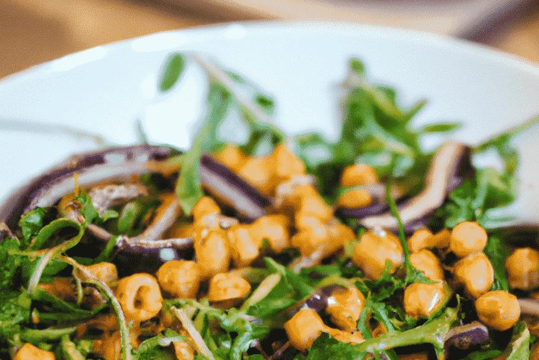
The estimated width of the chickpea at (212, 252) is 1.0 centimeters.
